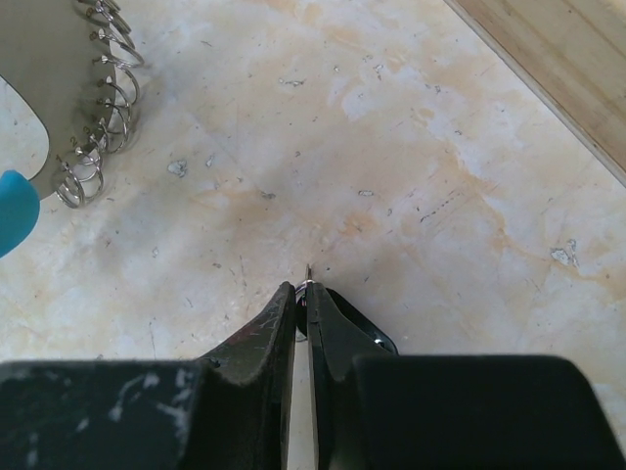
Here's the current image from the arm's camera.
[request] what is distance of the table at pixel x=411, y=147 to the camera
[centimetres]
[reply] 16.8 cm from the camera.
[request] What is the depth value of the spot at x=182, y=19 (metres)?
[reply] It's roughly 0.182 m from the lens.
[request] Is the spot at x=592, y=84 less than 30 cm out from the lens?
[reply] yep
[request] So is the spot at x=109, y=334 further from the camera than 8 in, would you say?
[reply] nope
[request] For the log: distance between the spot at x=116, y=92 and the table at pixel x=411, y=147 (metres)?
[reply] ~0.138 m
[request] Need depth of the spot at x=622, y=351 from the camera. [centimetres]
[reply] Its depth is about 15.3 cm.
